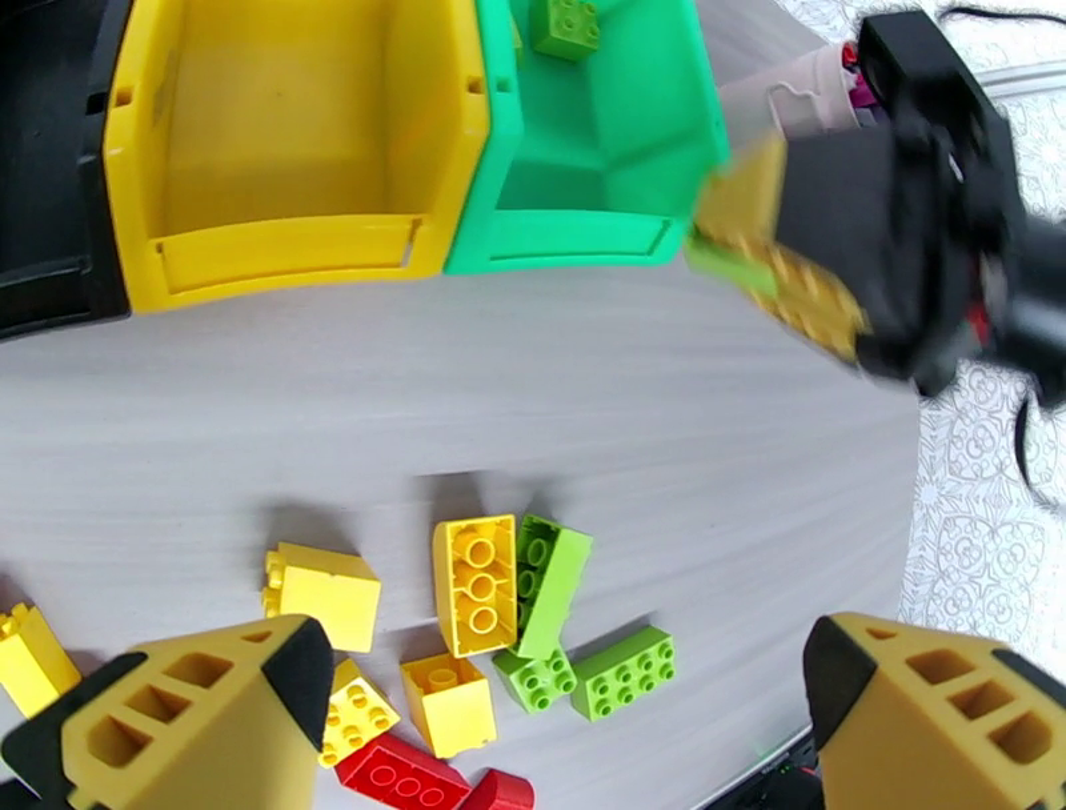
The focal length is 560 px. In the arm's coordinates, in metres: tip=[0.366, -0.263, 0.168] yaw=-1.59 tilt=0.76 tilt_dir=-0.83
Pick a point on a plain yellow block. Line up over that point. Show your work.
Plain yellow block: at (327, 586)
Where the gripper would land: (340, 514)
Gap right in the image ≈ -0.015 m
Gap up in the image ≈ -0.021 m
Image right, in the arm's axes = (cos(yaw), sin(yaw)) = (cos(-1.59), sin(-1.59)) = (-0.019, -1.000)
Image up, in the arm's axes = (-sin(yaw), cos(yaw)) = (1.000, -0.019)
Move = gap right × image right + gap up × image up = -0.015 × (-0.019, -1.000) + (-0.021) × (1.000, -0.019) = (-0.021, 0.015) m
Goal = tip + move = (0.366, -0.263) + (-0.021, 0.015) = (0.345, -0.248) m
Distance to move = √((-0.021)² + 0.015²) = 0.026 m
Lined up to begin with (within 0.02 m)? 0.026 ≥ 0.02, so no
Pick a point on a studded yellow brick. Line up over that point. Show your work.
Studded yellow brick: at (360, 716)
Where the gripper would land: (340, 514)
Gap right in the image ≈ -0.005 m, ignoring height (the point only appears right of the landing spot because of the viewpoint)
Gap up in the image ≈ -0.091 m
Image right, in the arm's axes = (cos(yaw), sin(yaw)) = (cos(-1.59), sin(-1.59)) = (-0.019, -1.000)
Image up, in the arm's axes = (-sin(yaw), cos(yaw)) = (1.000, -0.019)
Move = gap right × image right + gap up × image up = -0.005 × (-0.019, -1.000) + (-0.091) × (1.000, -0.019) = (-0.091, 0.007) m
Goal = tip + move = (0.366, -0.263) + (-0.091, 0.007) = (0.275, -0.256) m
Distance to move = √((-0.091)² + 0.007²) = 0.091 m
Lined up to begin with (within 0.02 m)? 0.091 ≥ 0.02, so no
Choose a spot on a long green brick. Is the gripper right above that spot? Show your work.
Long green brick: at (630, 668)
Where the gripper would land: (340, 514)
Gap right in the image ≈ 0.149 m
Gap up in the image ≈ -0.103 m
Image right, in the arm's axes = (cos(yaw), sin(yaw)) = (cos(-1.59), sin(-1.59)) = (-0.019, -1.000)
Image up, in the arm's axes = (-sin(yaw), cos(yaw)) = (1.000, -0.019)
Move = gap right × image right + gap up × image up = 0.149 × (-0.019, -1.000) + (-0.103) × (1.000, -0.019) = (-0.106, -0.147) m
Goal = tip + move = (0.366, -0.263) + (-0.106, -0.147) = (0.260, -0.410) m
Distance to move = √((-0.106)² + (-0.147)²) = 0.181 m
Lined up (within 0.02 m)? 0.181 ≥ 0.02, so no
